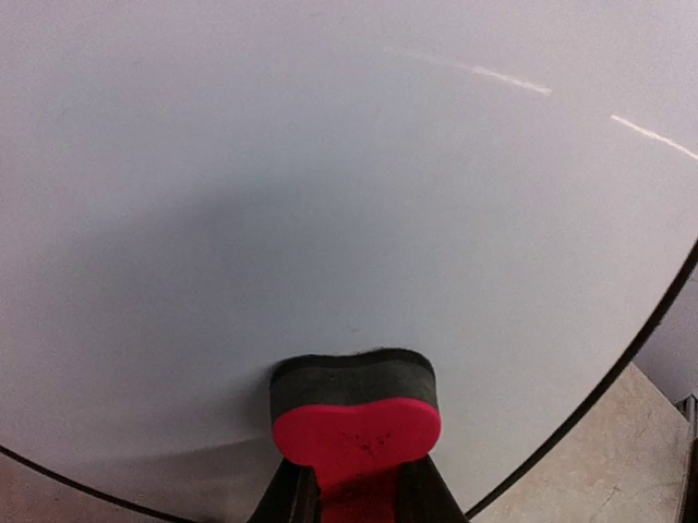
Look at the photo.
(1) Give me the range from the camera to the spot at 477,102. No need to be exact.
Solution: The spot at 477,102 sits about 6 cm away.
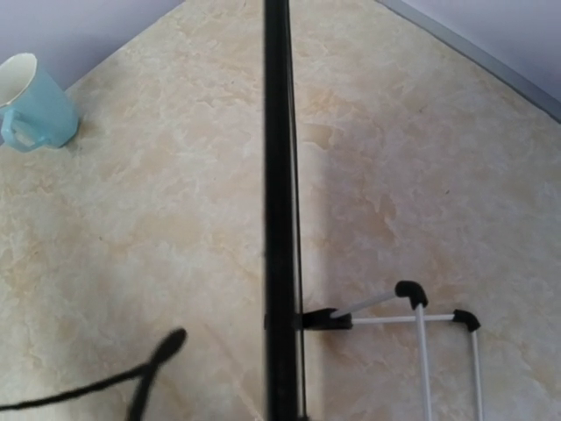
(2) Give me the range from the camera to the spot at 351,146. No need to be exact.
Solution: The spot at 351,146 sits about 46 cm away.
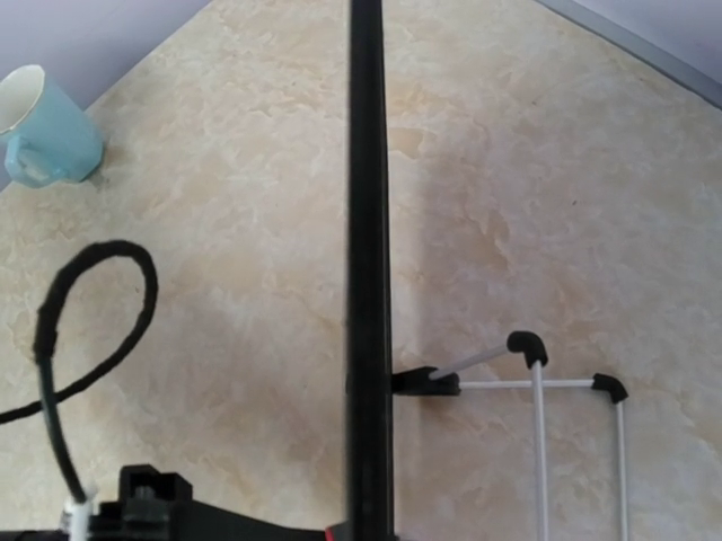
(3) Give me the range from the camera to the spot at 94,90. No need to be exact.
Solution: The spot at 94,90 sits about 66 cm away.
